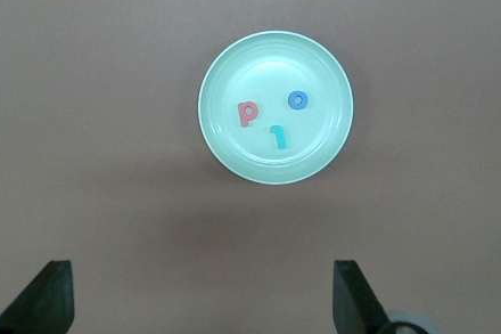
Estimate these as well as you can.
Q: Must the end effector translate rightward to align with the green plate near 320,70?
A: Yes
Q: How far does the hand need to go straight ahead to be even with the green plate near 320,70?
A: Projected onto the approach axis, the distance from the fingertips to the green plate near 320,70 comes to 16.5 in.
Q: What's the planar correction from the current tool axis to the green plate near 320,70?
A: The sideways and vertical offset from the gripper's axis to the green plate near 320,70 is 4.9 in right and 2.7 in up.
